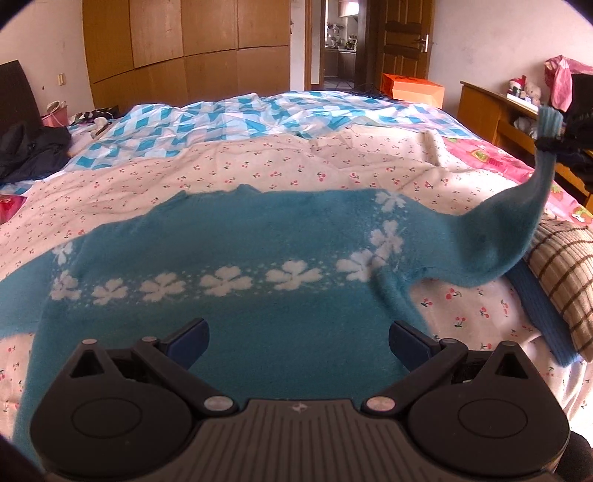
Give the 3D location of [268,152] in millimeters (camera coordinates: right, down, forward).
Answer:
(-55, -189, 469)

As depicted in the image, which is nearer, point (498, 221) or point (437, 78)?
point (498, 221)

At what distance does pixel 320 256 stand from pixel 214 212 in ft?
0.540

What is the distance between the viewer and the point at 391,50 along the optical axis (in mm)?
2076

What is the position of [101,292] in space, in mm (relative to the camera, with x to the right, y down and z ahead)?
(-232, 40, 263)

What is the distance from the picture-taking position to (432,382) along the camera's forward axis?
0.067m

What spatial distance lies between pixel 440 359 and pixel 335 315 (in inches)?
6.96

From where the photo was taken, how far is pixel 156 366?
0.239 feet

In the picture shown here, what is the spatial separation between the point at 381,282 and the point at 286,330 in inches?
4.12

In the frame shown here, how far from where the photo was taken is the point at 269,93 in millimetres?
1962

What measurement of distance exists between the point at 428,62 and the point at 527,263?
244.2 cm

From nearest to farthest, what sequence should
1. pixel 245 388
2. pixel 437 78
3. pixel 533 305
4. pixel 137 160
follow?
pixel 245 388
pixel 533 305
pixel 137 160
pixel 437 78

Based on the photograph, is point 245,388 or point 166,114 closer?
point 245,388

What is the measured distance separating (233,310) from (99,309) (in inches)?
6.25

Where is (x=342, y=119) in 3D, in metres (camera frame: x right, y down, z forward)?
(0.110, -0.356, 0.643)

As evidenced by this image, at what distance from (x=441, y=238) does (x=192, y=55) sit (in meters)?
2.199

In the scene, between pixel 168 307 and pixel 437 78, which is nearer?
pixel 168 307

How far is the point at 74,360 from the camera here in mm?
65

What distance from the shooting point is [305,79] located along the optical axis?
2232mm

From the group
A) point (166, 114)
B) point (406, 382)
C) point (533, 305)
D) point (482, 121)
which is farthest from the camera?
point (482, 121)

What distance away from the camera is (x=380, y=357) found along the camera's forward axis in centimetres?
22.2

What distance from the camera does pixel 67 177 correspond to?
49.9 centimetres

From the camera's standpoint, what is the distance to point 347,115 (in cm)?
70.7
